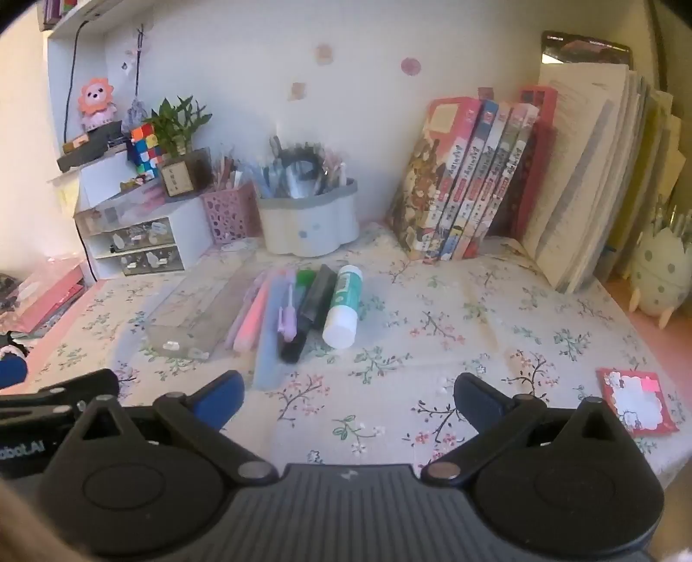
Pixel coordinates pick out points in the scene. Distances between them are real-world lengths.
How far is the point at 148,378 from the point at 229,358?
9.3 cm

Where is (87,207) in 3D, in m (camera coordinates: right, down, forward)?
(-0.407, -0.145, 0.363)

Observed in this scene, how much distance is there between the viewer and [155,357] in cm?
30.2

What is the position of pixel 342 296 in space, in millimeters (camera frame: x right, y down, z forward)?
(-6, -4, 318)

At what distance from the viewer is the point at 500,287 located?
1.135ft

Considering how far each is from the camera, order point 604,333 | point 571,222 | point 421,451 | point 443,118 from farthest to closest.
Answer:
point 443,118 → point 571,222 → point 604,333 → point 421,451

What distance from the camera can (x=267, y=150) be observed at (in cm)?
49.9

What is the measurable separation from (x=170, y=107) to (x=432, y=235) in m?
0.483

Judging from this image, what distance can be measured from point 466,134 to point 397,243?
0.184 meters

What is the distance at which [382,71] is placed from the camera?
0.417 m

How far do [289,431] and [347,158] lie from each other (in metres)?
0.440

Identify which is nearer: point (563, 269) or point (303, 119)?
point (563, 269)

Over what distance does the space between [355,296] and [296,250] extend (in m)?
0.160

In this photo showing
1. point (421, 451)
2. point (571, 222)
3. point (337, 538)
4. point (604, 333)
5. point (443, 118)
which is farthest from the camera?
point (443, 118)

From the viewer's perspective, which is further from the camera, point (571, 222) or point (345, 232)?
point (345, 232)

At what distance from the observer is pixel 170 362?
11.64 inches

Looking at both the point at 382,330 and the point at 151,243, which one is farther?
the point at 151,243

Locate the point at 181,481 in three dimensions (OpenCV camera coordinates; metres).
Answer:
(-0.031, 0.034, 0.047)

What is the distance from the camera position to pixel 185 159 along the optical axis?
0.443m

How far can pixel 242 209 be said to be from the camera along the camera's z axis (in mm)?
506

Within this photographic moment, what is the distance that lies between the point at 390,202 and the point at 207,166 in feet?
1.089

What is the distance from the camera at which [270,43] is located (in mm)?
394

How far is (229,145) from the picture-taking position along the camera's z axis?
49.4 centimetres
